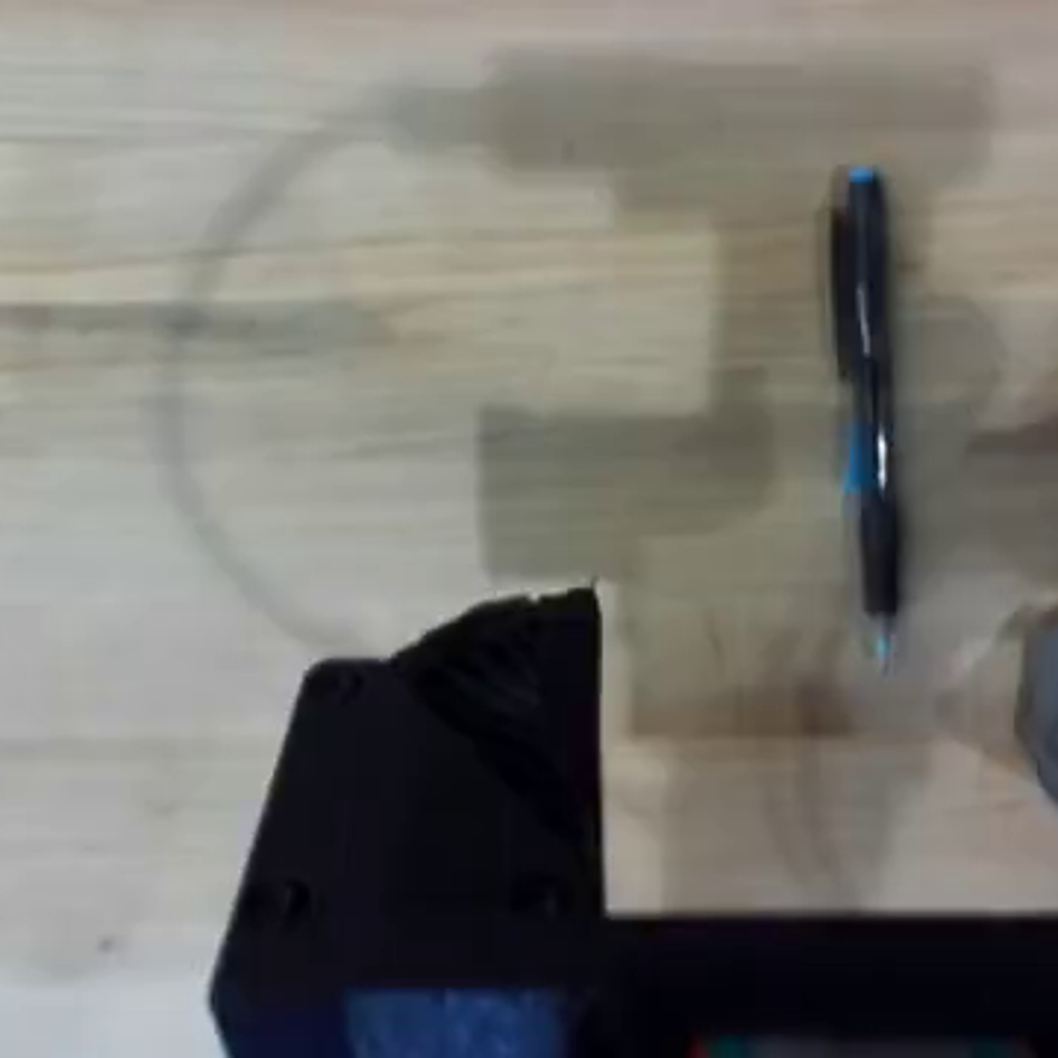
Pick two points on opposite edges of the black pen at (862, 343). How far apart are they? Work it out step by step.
True size: about 14.6 cm
Edge pixels: (855, 168), (876, 656)
Size in pixels = sqrt((876 - 855)^2 + (656 - 168)^2) = 488 px
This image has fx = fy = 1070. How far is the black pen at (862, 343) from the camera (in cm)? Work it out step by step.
Depth = focal length * true size / size in pixels = 1070 * 14.6 / 488 = 32.0 cm
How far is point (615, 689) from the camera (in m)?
0.34
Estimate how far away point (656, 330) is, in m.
0.32
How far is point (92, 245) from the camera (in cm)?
31.5
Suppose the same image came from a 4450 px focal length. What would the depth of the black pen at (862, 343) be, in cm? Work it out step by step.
Depth = focal length * true size / size in pixels = 4450 * 14.6 / 488 = 133.1 cm
